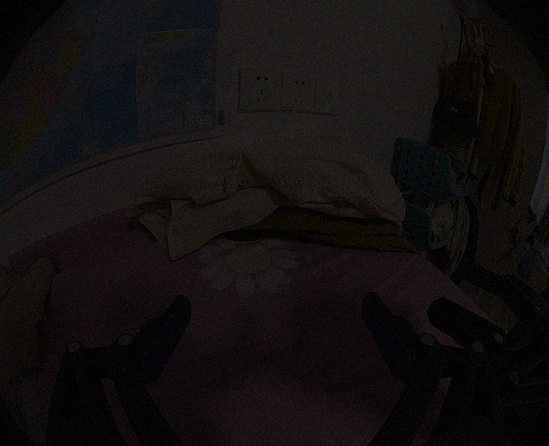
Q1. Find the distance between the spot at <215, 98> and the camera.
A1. 29.7 cm

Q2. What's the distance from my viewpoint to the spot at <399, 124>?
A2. 51.0 cm

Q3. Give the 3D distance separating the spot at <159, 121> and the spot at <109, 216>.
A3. 19.3 cm

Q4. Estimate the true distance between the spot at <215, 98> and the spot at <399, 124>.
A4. 54.3 cm

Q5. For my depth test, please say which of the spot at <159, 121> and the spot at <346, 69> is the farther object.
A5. The spot at <346, 69>

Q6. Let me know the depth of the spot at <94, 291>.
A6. 17.3 cm

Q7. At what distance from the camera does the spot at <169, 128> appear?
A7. 29.2 cm

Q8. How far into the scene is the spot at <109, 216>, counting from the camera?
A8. 30.5 cm

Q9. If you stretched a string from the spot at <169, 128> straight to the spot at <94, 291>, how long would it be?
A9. 27.2 cm

